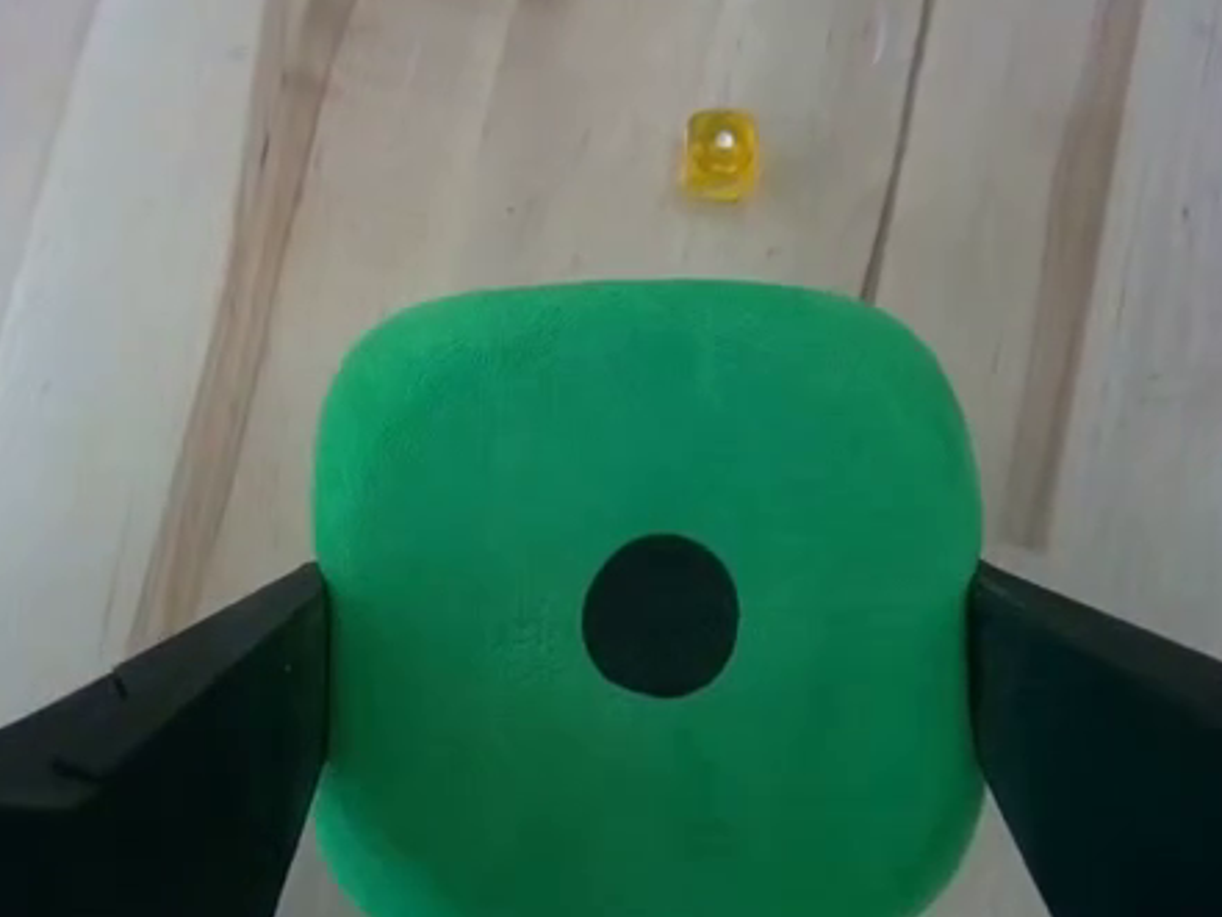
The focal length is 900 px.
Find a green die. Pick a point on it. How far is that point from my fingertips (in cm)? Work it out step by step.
Where the fingertips would meet: at (650, 593), depth: about 11.0 cm
Green die: at (649, 486), depth: about 9.8 cm
Forward = object depth - fingertip depth = 9.8 - 11.0 = -1.2 cm
Right of the fingertips: about -0.1 cm
Down from the fingertips: about -1.4 cm
Distance = sqrt(forward^2 + right^2 + down^2) = sqrt((-1.2)^2 + (-0.1)^2 + (-1.4)^2) = 1.8 cm
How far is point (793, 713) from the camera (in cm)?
9.6
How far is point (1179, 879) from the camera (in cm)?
7.0
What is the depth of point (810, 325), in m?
0.100
